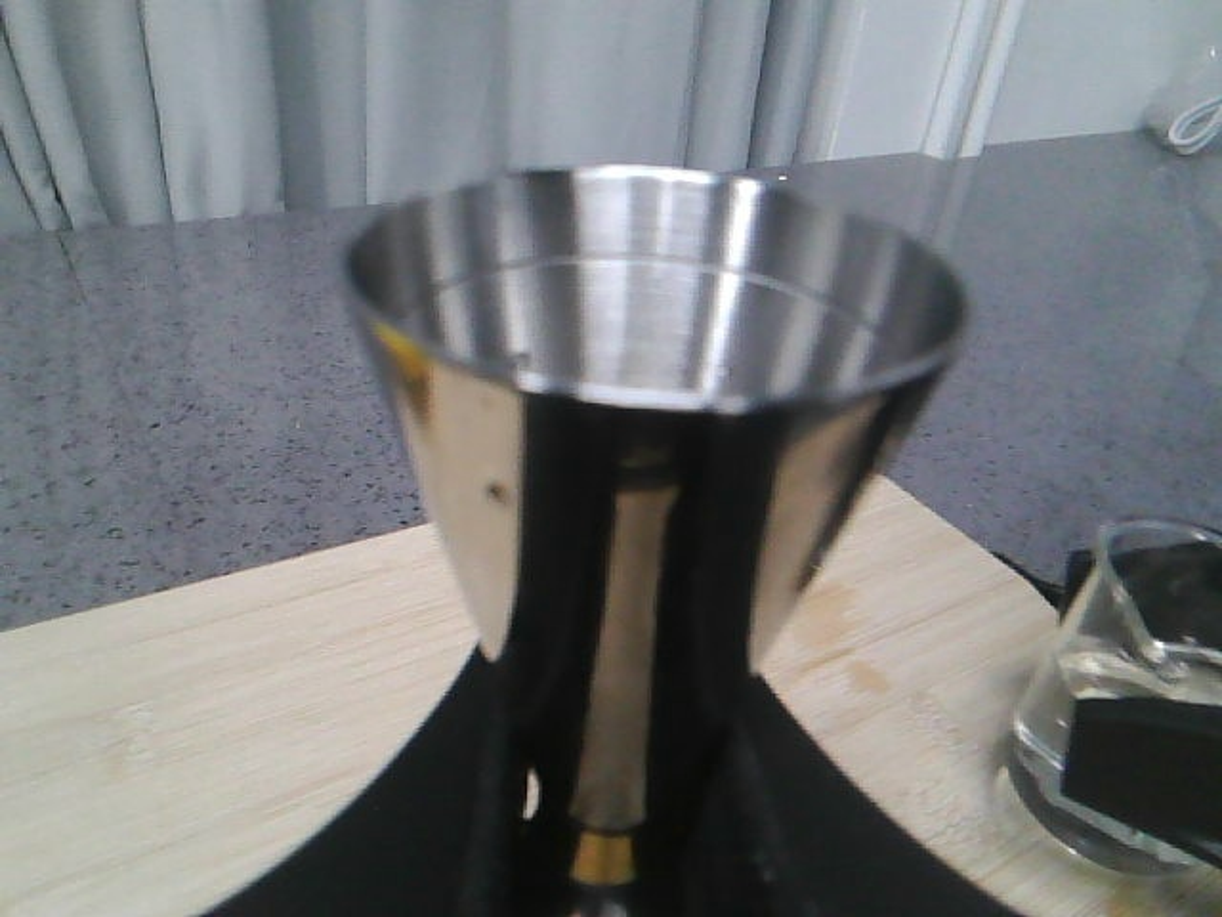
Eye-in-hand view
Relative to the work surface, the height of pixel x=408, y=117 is 5.8 cm.
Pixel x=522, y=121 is 5.0 cm above the work surface.
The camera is 17.1 cm above the work surface.
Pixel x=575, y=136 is 4.2 cm above the work surface.
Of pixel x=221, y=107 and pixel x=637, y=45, pixel x=637, y=45 is higher.
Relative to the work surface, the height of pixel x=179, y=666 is 0.0 cm.
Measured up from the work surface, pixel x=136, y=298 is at 0.0 cm.
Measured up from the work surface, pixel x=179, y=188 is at 1.9 cm.
